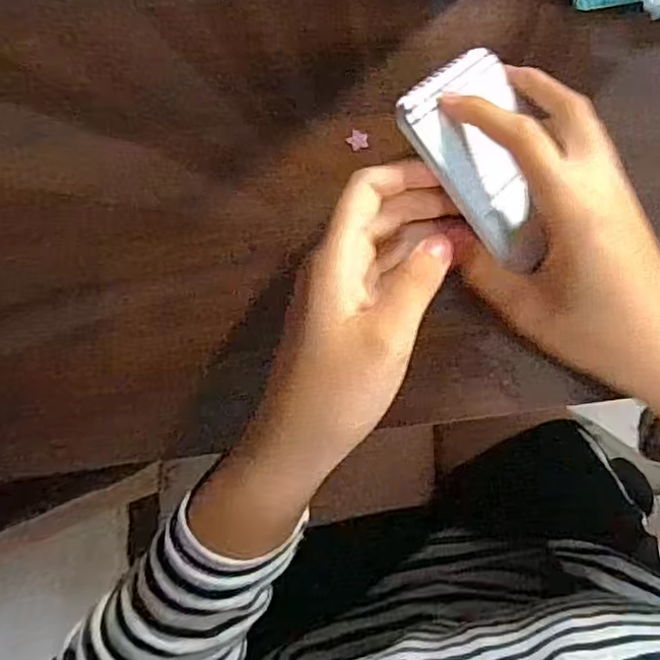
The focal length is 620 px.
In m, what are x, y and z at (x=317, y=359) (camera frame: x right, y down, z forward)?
(-0.001, 0.009, 0.255)

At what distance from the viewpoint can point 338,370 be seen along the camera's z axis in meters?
0.252

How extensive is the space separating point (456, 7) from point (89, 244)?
0.439 meters

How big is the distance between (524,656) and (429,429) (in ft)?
0.738

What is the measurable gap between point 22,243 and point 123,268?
86mm

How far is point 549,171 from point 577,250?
1.39 inches

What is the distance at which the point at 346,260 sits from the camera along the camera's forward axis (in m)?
0.260

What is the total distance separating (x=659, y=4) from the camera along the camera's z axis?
27.2 cm

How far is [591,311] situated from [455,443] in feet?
0.914

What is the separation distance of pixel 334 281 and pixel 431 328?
25.8cm

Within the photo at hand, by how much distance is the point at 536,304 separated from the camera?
0.259m

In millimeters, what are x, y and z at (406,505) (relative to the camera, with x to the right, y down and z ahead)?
(68, 130, 511)

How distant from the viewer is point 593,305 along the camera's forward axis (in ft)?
0.812

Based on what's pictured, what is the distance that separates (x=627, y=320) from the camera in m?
0.245

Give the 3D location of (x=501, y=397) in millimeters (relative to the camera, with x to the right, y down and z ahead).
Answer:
(146, 52, 507)

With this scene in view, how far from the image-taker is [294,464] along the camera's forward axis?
0.861 ft

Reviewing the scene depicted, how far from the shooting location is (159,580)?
0.300m

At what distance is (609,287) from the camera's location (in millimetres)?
243
